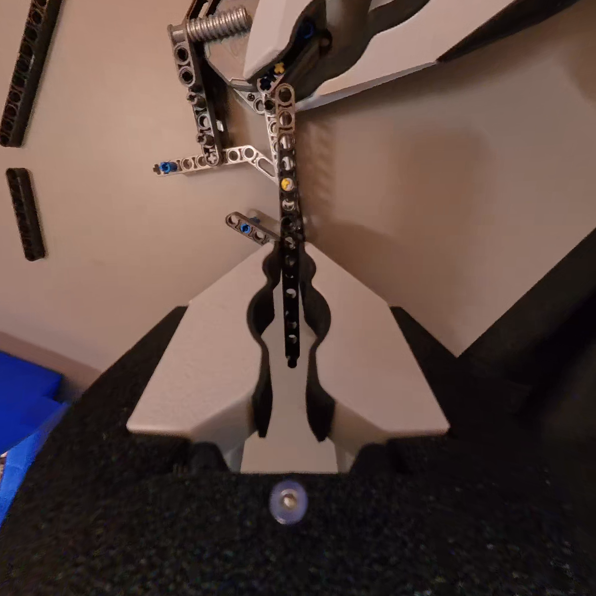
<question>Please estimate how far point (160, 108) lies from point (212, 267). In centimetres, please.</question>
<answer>9.5 centimeters.</answer>
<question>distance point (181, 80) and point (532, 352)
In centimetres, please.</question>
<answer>27.4 centimeters.</answer>
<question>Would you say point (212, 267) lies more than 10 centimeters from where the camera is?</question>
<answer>Yes.</answer>
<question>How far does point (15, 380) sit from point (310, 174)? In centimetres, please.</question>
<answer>23.6 centimeters.</answer>
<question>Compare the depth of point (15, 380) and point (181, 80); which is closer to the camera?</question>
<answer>Point (181, 80).</answer>
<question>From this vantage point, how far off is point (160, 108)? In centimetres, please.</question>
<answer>17.1 centimeters.</answer>
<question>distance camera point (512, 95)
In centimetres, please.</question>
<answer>17.0 centimeters.</answer>
